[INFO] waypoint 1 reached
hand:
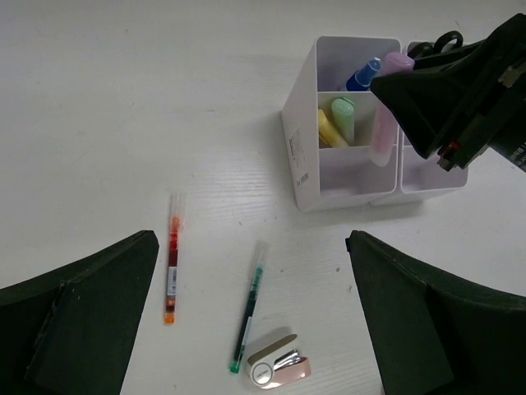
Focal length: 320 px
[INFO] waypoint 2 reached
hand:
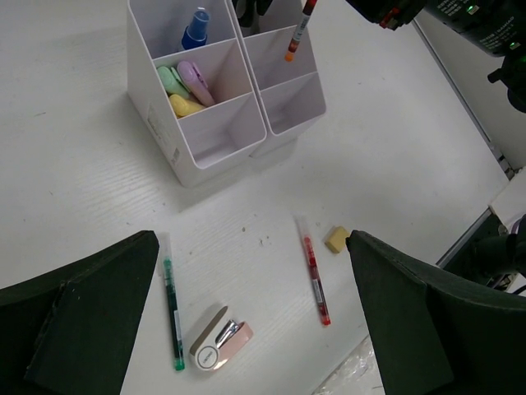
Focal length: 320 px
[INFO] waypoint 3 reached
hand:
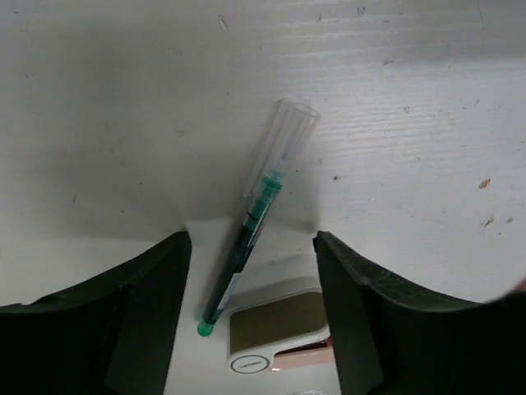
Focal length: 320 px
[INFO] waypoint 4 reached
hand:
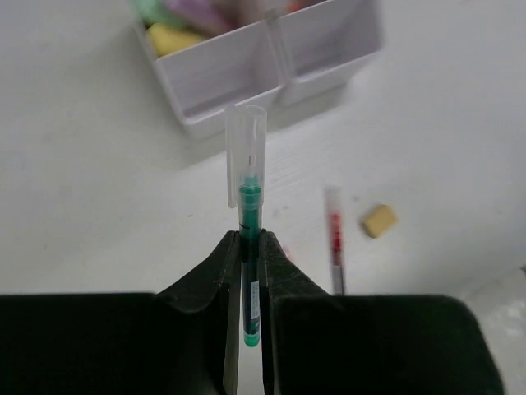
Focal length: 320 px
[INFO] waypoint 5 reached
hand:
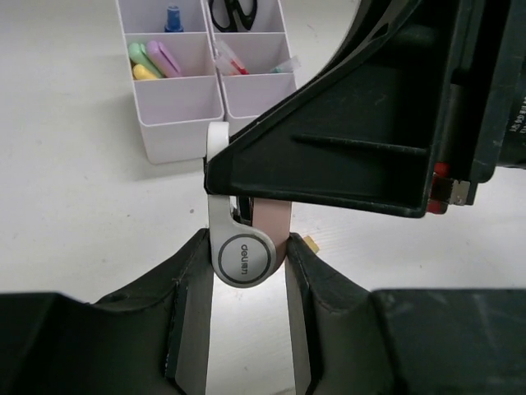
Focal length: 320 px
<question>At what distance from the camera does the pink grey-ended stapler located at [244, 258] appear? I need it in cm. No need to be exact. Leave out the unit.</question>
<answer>13</answer>
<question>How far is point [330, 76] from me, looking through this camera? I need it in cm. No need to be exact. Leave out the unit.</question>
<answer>11</answer>
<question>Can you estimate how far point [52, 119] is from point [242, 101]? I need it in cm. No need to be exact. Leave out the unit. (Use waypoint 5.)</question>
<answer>25</answer>
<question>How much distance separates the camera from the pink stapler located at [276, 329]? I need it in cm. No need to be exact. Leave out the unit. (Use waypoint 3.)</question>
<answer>17</answer>
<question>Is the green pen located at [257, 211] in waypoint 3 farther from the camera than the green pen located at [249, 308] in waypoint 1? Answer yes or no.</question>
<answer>No.</answer>
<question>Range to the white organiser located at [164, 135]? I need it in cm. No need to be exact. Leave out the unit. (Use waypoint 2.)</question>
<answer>34</answer>
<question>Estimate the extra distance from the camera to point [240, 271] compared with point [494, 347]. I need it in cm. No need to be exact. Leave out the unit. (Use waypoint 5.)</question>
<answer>10</answer>
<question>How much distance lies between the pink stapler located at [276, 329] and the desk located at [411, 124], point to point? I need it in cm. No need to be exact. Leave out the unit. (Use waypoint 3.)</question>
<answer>12</answer>
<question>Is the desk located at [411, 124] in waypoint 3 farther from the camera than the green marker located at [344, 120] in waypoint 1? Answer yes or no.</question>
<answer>No.</answer>
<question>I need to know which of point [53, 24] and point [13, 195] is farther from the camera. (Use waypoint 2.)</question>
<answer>point [53, 24]</answer>
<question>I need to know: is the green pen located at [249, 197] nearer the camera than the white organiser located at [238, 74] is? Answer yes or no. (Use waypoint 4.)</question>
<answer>Yes.</answer>
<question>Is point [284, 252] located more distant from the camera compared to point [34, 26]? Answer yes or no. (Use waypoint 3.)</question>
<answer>Yes.</answer>
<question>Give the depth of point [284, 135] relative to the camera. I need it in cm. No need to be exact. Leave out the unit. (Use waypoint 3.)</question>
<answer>12</answer>
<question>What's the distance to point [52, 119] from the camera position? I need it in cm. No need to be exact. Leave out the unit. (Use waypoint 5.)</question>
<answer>41</answer>
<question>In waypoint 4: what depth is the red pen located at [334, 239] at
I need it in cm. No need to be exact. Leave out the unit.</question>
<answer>34</answer>
